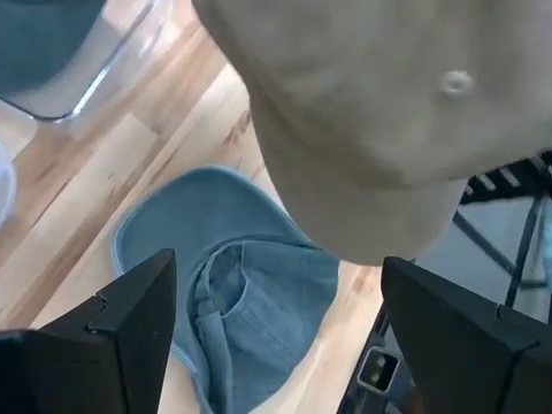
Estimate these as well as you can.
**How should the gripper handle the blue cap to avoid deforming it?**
Grasp the fabric gently.

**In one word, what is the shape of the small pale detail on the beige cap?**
Round

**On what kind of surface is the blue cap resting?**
The blue cap is resting on a light wooden surface with visible grain.

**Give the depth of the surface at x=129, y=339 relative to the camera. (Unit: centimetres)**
The depth at the surface at x=129, y=339 is 6.7cm.

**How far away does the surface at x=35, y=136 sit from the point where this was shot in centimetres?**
By my estimate, the surface at x=35, y=136 is 30.3cm from the camera.

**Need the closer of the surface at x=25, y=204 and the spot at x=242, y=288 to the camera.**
Between the surface at x=25, y=204 and the spot at x=242, y=288, the one more in the foreground is the surface at x=25, y=204.

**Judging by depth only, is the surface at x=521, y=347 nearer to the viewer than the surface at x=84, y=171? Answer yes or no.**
Yes

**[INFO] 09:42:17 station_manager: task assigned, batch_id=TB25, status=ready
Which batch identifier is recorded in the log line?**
Batch TB25

